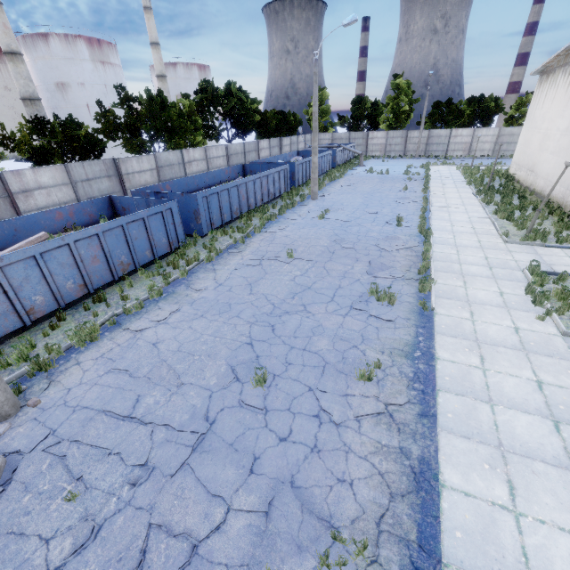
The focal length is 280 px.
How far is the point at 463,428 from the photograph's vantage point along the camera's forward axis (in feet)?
17.3

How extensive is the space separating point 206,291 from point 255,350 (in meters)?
3.72

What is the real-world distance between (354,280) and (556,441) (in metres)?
6.55

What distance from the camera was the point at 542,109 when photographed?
857 inches

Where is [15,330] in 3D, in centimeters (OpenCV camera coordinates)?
(-776, 132, 821)

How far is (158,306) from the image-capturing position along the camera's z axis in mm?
9352

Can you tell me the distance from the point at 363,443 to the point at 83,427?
5.41 metres

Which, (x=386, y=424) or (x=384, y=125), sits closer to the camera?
(x=386, y=424)

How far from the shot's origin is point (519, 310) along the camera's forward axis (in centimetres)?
843

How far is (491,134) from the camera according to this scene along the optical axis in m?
39.2

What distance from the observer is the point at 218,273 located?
37.1 ft

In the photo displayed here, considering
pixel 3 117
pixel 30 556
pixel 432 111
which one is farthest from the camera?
pixel 3 117

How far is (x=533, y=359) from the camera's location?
6.72 metres

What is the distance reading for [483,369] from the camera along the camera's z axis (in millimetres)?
6520

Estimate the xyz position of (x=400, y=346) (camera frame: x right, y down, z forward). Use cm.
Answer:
(295, 156, 729)

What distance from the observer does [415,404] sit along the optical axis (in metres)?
5.77

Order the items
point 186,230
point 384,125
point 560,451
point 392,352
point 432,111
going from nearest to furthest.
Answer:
point 560,451
point 392,352
point 186,230
point 432,111
point 384,125

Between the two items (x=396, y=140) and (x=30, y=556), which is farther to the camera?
(x=396, y=140)

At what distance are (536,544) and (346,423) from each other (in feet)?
9.42

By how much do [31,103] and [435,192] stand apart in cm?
5041

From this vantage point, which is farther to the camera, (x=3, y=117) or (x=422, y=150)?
(x=3, y=117)

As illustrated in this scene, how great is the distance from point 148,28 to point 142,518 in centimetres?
7079

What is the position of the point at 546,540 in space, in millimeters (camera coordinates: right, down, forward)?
(3540, 3455, 3859)
